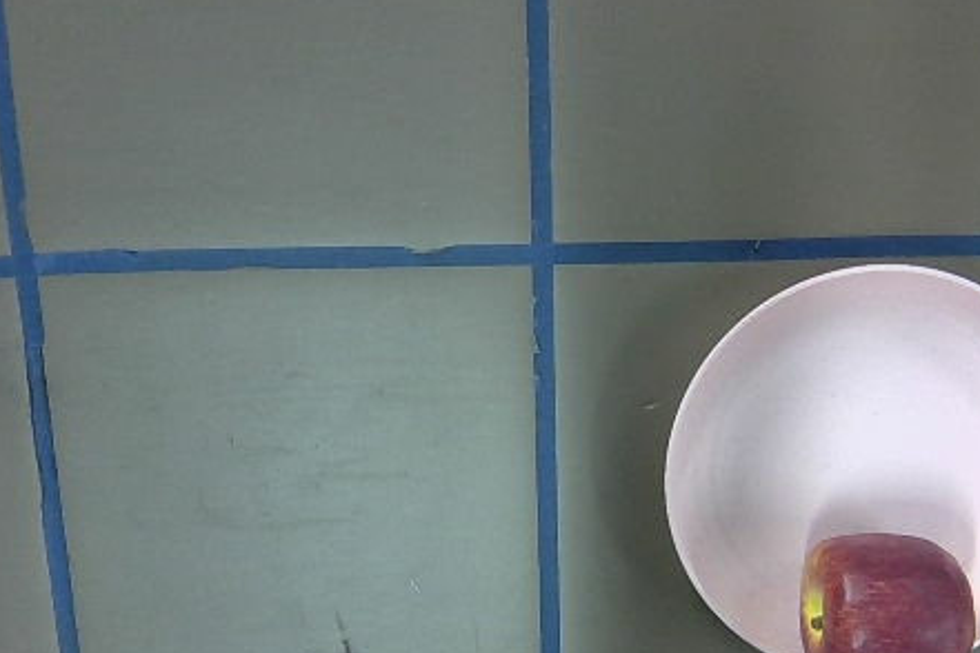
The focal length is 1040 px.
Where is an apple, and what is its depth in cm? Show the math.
Location: (885, 598)
Endpoints: (801, 615), (974, 615)
Span in pixels = 974 - 801 = 173 px
True span ≈ 7.4 cm
Depth = focal length * true span / span in pixels = 1040 * 7.4 / 173 = 44.5 cm
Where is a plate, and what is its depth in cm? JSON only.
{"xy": [885, 398], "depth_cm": 49.0}
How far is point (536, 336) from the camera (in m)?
0.484
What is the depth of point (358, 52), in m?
0.456
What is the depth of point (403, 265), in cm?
47.6
